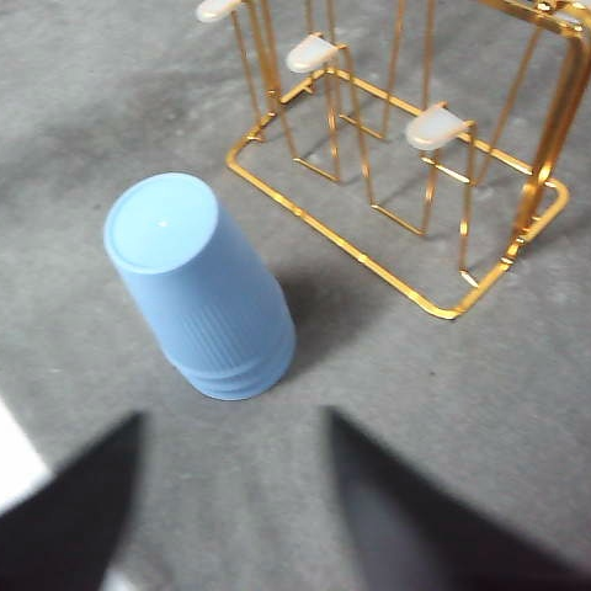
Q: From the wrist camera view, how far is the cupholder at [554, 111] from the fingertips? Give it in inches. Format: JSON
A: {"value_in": 9.3}
